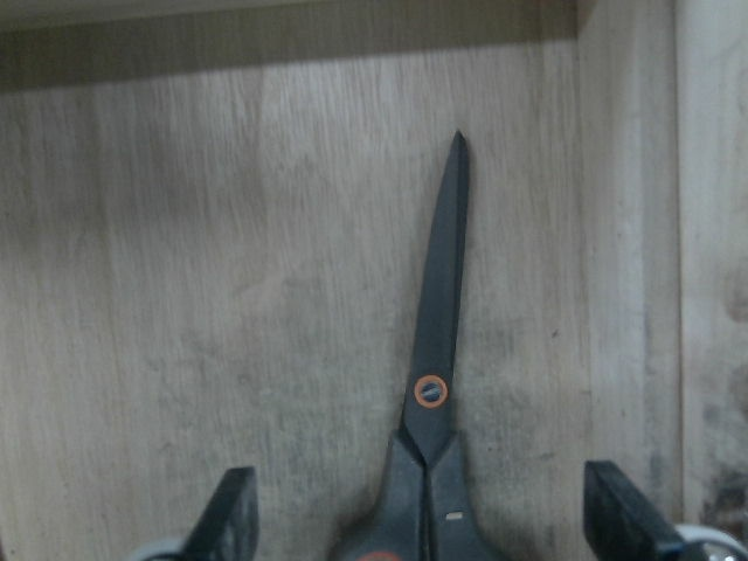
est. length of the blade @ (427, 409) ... 0.09 metres
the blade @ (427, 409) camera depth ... 0.17 metres
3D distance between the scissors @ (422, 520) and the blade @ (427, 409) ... 0.04 metres
